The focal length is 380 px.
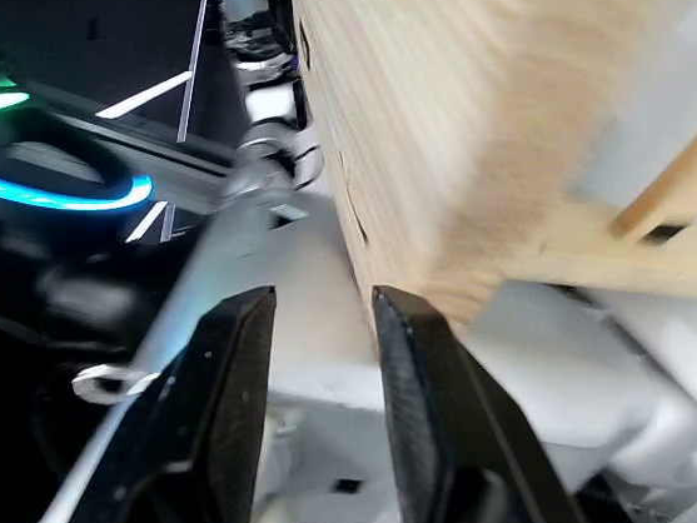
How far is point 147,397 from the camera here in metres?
0.06

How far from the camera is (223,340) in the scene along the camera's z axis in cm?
7.0

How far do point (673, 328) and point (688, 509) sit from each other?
0.437 ft

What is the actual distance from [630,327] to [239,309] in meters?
0.33

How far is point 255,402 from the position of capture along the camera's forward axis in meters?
0.08

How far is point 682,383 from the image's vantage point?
25.5cm

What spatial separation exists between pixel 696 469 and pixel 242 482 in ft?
1.12

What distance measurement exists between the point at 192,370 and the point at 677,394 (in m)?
0.33

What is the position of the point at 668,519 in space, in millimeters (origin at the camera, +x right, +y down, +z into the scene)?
(236, 190, 275)

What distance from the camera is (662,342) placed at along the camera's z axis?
0.27 metres

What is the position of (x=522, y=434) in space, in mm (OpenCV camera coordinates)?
(27, 27, 60)

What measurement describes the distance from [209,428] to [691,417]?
12.88 inches

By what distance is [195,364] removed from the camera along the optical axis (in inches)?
2.55

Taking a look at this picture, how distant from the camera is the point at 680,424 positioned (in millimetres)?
257

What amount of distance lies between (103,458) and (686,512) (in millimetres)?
384

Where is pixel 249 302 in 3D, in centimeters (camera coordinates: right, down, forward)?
(-2.2, 0.9, 8.2)

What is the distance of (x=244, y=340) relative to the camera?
7.3cm

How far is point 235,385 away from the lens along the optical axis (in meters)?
0.07
